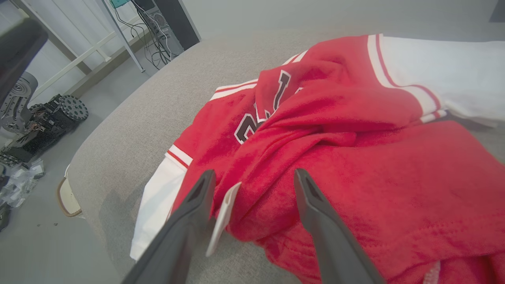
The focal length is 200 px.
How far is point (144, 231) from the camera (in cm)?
17.6
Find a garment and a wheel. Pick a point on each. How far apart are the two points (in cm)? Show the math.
Garment: at (409, 178), depth ≈ 9.7 cm
Wheel: at (72, 107), depth ≈ 147.5 cm
Difference in the image plane ≈ 150.0 cm
Depth difference = 147.5 - 9.7 = 137.8 cm
Total distance = sqrt(difference in the image plane^2 + depth difference^2) = sqrt(150.0^2 + 137.8^2) = 203.7 cm
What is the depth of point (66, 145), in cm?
138.4
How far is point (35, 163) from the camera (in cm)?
136.4
